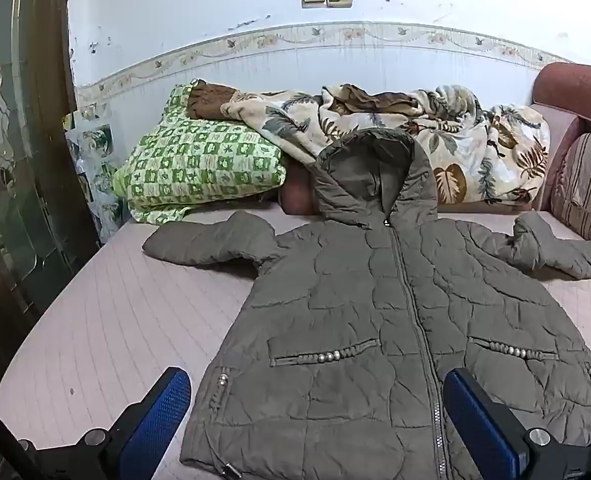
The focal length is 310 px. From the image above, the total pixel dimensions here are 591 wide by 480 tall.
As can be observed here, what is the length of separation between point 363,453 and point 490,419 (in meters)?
0.23

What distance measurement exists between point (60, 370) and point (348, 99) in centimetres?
101.8

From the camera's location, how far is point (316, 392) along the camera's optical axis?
12.31 inches

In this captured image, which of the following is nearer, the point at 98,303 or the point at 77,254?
the point at 98,303

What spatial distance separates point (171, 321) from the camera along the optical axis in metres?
0.49

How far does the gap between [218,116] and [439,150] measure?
0.64 m

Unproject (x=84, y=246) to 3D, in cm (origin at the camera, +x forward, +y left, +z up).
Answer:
(108.2, 87.1, 0.5)

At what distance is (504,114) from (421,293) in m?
0.86

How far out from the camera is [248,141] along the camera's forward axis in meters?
0.79

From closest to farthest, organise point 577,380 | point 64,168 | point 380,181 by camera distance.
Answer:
point 577,380 → point 380,181 → point 64,168

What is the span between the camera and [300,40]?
950mm

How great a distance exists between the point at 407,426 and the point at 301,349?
0.17 meters

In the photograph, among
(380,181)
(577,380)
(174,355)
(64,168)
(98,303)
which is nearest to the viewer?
(577,380)

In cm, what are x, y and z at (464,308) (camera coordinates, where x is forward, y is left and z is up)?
(40.8, -25.0, -9.7)

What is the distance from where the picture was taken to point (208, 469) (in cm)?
25.4

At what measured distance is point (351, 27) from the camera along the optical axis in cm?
91.0

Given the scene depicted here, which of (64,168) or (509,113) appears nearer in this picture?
(509,113)

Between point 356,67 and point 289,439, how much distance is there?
1.10 meters

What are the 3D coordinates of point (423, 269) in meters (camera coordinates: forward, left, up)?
(0.526, -0.229, -0.049)

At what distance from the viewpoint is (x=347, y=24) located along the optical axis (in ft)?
2.98

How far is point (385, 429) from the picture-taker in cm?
25.9

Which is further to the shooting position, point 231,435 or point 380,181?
point 380,181

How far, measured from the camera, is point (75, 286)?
645 mm
